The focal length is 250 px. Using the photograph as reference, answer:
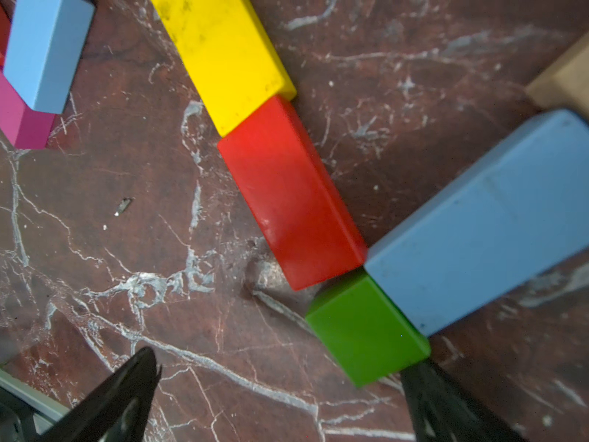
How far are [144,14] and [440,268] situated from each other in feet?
0.500

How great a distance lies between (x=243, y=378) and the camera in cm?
13.2

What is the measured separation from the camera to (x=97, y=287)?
158 mm

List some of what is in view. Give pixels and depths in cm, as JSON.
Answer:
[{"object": "light-blue block", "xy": [503, 221], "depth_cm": 7.0}, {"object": "green cube", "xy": [365, 329], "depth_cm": 8.8}]

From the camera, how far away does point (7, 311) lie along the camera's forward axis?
0.208m

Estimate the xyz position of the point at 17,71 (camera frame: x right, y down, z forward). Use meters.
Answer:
(-0.146, -0.073, 0.118)

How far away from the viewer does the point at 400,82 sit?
83 mm

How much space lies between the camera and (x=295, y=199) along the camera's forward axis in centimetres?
8.6

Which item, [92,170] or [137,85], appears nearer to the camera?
[137,85]

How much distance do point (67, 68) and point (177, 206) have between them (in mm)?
90

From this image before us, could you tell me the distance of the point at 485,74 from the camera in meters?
0.077

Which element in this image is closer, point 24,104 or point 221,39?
point 221,39

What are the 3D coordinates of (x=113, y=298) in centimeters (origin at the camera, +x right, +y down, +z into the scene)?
(-11.9, 4.7, 15.4)

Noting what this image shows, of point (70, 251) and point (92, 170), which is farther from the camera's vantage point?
point (70, 251)

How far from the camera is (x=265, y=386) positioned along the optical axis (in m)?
0.128

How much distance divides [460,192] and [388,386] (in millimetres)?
79

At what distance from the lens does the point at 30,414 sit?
9.22 inches

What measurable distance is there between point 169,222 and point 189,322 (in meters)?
0.054
